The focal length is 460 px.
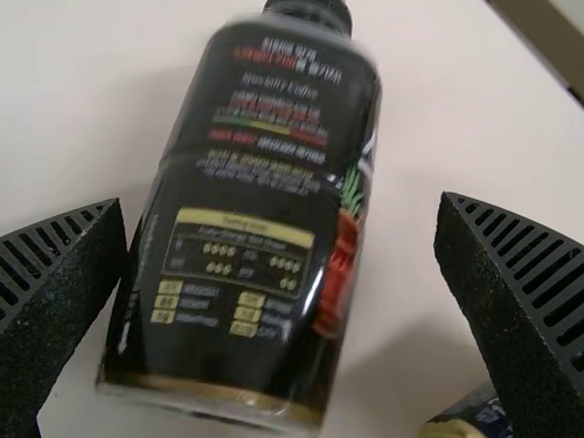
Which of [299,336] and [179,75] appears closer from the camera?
[299,336]

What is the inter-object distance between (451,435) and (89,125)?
0.595 feet

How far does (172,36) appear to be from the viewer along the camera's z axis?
231 mm

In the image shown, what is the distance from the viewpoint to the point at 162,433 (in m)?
0.150

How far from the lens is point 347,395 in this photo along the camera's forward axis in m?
0.165

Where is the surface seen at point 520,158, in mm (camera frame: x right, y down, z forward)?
(120, -32, 235)

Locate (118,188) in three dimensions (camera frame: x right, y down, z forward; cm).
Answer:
(-7.0, -1.2, 18.8)

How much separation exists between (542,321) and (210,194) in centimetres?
7.4

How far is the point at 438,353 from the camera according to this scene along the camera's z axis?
0.178m

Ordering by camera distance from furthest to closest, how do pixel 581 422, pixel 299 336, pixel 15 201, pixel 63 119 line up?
pixel 63 119 → pixel 15 201 → pixel 299 336 → pixel 581 422

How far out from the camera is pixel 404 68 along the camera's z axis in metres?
0.252

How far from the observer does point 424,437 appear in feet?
0.502

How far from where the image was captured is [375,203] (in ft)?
0.676

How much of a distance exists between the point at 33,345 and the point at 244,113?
0.070 m

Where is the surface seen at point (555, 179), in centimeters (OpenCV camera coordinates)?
(13.8, -2.1, 23.3)

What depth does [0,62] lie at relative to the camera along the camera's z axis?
0.205 meters

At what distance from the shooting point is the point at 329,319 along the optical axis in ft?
0.367

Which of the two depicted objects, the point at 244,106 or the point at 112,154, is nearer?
the point at 244,106

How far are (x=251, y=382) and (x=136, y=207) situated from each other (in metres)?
0.109

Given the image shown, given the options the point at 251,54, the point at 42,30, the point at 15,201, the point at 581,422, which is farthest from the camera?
the point at 42,30

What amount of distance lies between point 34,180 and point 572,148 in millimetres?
266

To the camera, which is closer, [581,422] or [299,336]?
[581,422]

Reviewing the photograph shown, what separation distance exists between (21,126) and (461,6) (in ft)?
0.858
